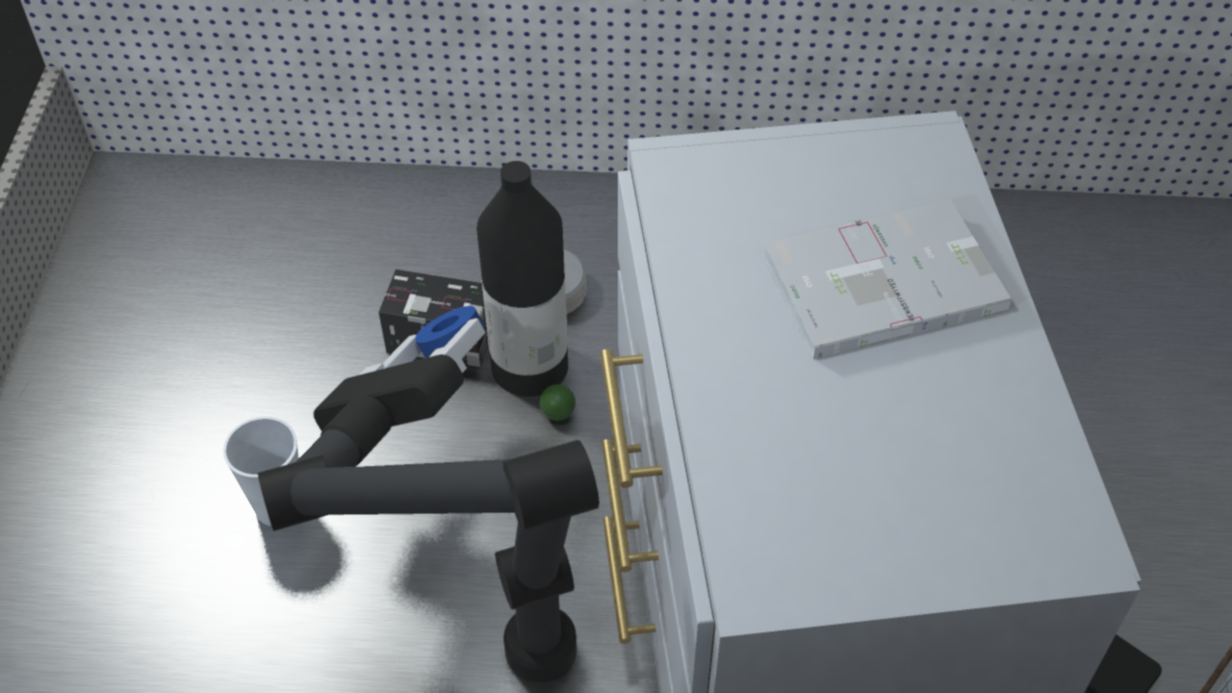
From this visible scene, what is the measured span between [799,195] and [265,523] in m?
0.675

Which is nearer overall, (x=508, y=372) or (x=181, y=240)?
(x=508, y=372)

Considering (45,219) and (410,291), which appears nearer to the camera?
(410,291)

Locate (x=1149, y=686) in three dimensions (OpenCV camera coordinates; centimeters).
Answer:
(51.9, 33.1, 147.0)

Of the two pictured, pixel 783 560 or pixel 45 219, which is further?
pixel 45 219

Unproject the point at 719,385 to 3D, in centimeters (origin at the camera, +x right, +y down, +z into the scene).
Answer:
(8.1, 3.1, 118.7)

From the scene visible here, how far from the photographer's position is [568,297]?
1.748 meters

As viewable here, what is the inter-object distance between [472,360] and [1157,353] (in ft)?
2.575

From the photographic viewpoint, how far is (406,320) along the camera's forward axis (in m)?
1.680

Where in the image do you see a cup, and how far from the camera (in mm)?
(259, 454), 1578 mm

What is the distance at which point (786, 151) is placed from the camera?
134.9 centimetres

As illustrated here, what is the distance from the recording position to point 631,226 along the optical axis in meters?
1.315

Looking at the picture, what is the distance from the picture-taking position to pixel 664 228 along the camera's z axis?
4.236 feet

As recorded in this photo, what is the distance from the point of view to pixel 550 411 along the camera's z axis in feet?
5.423

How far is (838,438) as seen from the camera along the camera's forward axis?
3.790ft

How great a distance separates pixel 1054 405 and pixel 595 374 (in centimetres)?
65.4

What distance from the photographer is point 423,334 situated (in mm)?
1563

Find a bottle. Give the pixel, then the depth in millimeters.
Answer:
(524, 285), 1549 millimeters

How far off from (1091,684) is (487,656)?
0.591m
